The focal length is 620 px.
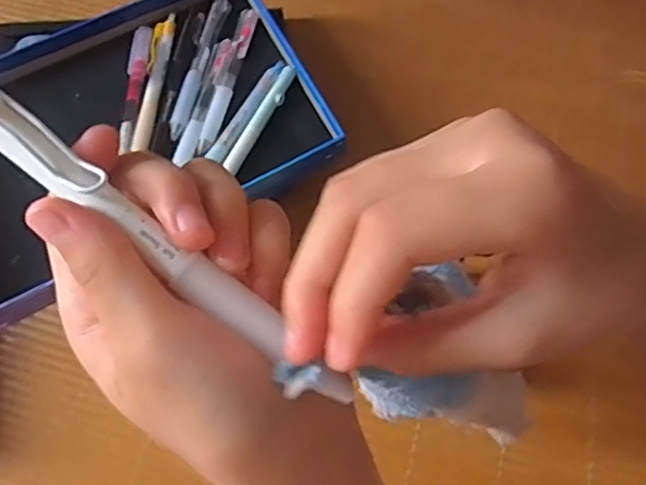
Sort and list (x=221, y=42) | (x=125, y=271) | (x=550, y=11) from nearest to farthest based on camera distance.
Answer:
(x=125, y=271) → (x=221, y=42) → (x=550, y=11)

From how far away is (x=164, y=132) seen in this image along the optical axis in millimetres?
449

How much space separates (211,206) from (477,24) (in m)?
0.452

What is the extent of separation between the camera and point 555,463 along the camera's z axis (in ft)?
1.414

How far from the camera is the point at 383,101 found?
529mm

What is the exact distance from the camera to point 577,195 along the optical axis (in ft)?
0.427

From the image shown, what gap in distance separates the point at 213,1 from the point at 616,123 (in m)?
0.356

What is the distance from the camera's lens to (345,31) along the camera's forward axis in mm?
545

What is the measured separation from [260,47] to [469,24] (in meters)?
0.198

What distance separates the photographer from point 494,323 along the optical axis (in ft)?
0.493

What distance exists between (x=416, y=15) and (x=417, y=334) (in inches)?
17.90

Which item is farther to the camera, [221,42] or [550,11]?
[550,11]

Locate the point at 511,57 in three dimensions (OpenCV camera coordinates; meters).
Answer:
(0.168, -0.165, 0.525)

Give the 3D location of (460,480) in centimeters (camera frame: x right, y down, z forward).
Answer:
(9.4, 15.9, 43.6)

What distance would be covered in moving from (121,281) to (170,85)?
0.348 meters

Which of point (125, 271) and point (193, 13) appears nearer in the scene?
point (125, 271)

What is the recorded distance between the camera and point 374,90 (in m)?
0.533

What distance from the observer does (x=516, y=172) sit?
0.419ft

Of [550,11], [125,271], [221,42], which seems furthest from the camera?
[550,11]

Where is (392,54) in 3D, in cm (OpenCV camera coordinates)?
(6.3, -17.0, 53.6)

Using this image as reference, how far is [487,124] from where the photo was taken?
0.464 ft

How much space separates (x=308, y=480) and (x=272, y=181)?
280 millimetres
